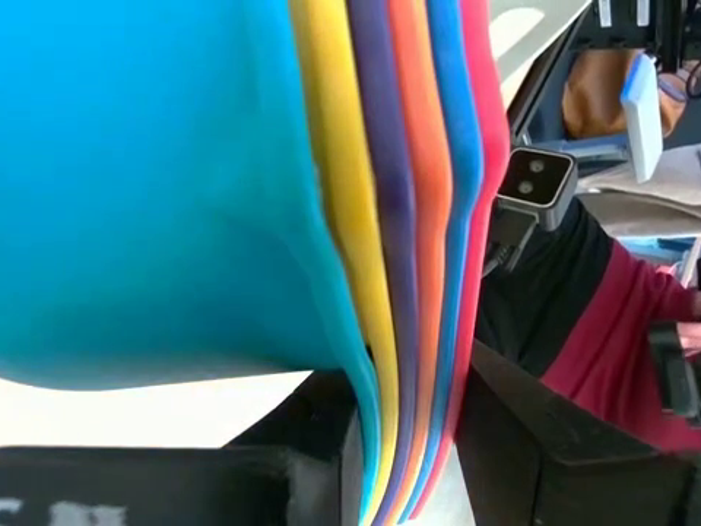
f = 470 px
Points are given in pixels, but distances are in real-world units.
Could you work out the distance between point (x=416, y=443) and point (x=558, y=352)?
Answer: 0.642 metres.
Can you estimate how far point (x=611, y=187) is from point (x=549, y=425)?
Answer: 1.203 metres.
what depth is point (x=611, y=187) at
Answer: 1.095 metres.
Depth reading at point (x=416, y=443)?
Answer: 0.088 metres.
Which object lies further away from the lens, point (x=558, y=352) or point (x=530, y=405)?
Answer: Point (x=558, y=352).
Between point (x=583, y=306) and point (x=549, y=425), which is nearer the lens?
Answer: Point (x=549, y=425).
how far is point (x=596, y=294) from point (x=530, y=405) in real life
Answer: 0.673 metres.
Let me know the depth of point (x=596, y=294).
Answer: 0.660 metres.
